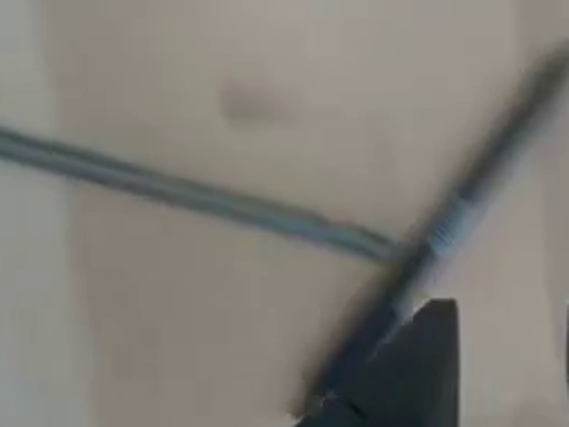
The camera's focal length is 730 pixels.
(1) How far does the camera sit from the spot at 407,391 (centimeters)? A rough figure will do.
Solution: approximately 7 centimeters
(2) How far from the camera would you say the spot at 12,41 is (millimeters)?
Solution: approximately 223 millimeters
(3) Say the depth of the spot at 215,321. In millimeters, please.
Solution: approximately 225 millimeters
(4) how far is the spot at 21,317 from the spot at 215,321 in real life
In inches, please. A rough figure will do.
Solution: approximately 2 inches
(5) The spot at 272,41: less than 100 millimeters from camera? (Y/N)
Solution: N
